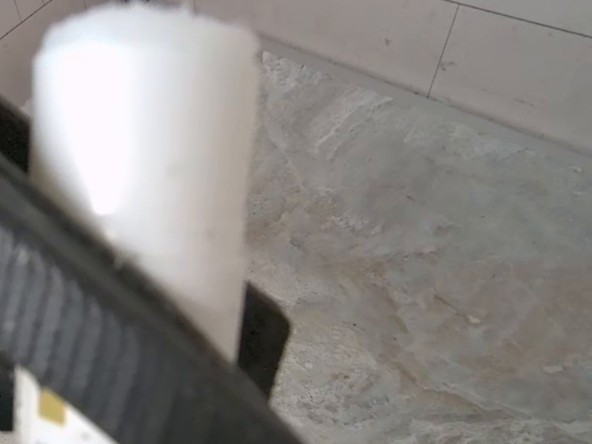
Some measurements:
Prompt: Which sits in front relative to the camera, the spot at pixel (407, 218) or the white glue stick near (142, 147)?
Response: white glue stick near (142, 147)

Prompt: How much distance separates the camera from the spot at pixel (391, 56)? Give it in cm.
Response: 64.8

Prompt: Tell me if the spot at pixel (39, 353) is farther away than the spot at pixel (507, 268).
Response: no

